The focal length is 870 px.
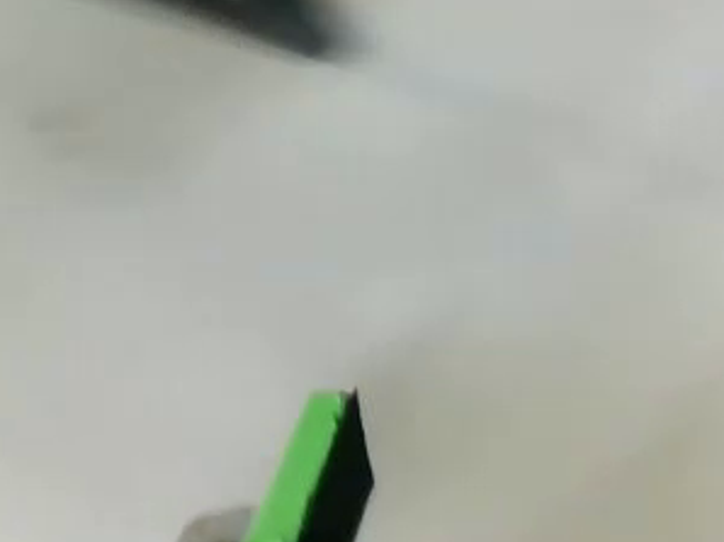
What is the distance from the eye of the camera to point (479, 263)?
0.205m

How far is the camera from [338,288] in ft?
0.674

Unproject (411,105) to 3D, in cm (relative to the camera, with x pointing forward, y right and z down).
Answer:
(20.2, 1.2, -3.8)

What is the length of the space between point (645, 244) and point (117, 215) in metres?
0.128

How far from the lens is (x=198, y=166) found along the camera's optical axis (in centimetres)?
20.4

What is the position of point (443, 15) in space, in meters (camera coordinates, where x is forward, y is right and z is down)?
(0.201, 0.020, -0.060)

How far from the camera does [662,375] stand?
0.681ft

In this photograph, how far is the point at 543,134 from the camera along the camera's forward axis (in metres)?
0.203

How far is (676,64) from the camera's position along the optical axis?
0.202 m

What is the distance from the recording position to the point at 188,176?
8.04 inches

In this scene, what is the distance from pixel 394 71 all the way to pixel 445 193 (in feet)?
0.101

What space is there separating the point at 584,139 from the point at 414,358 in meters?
0.065

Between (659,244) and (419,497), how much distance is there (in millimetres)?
84

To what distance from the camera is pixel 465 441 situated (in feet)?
0.682

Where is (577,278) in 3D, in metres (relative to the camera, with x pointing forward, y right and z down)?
(0.206, 0.051, 0.002)

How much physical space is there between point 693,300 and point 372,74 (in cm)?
9.6

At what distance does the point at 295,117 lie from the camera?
20.3cm
